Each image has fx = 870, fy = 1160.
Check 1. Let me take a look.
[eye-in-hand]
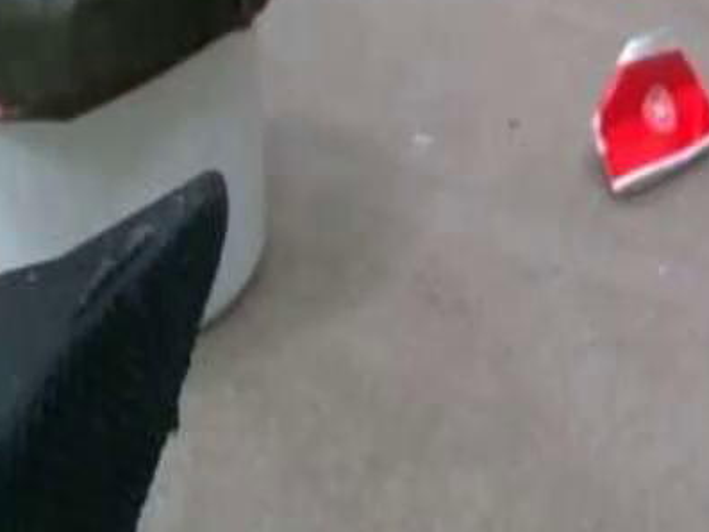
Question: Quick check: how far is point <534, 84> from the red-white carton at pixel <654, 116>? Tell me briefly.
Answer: Best guess: 14.9 centimeters.

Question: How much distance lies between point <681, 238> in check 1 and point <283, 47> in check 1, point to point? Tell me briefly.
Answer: Approximately 46.7 centimeters.

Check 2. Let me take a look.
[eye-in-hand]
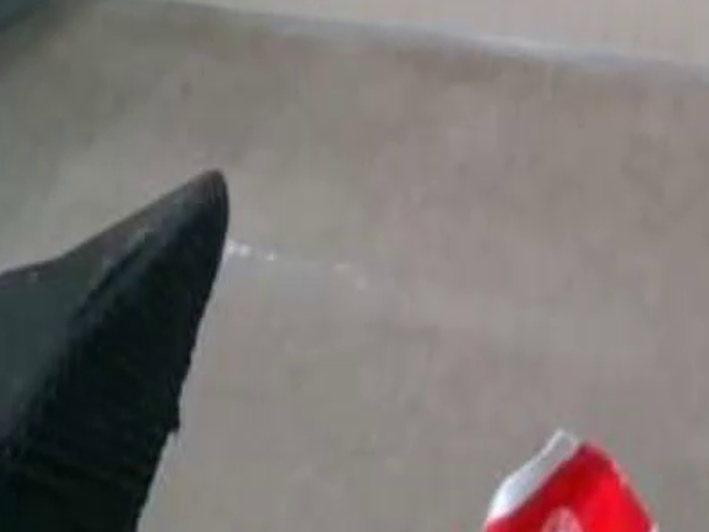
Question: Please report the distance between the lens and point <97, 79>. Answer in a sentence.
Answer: It's 117.6 centimeters away.

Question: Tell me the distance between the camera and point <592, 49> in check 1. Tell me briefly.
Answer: Approximately 96.5 centimeters.

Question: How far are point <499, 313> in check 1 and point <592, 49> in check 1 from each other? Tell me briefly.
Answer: approx 40.7 centimeters

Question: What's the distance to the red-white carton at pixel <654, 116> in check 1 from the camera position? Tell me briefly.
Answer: Maybe 79.9 centimeters.

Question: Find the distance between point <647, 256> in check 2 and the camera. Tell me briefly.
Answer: 81.3 centimeters from the camera.

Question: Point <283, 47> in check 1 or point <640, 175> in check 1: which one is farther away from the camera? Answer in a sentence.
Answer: Point <283, 47> in check 1 is the farther one.

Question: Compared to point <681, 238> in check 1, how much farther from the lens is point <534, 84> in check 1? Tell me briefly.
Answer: 19.6 centimeters.

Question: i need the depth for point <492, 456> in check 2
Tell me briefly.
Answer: About 65.9 centimeters from the camera.

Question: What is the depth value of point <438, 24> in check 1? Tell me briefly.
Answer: Approximately 101.5 centimeters.

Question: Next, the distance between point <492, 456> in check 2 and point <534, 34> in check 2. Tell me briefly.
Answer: About 62.4 centimeters apart.

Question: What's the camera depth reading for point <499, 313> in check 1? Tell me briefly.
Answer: Estimated at 65.8 centimeters.

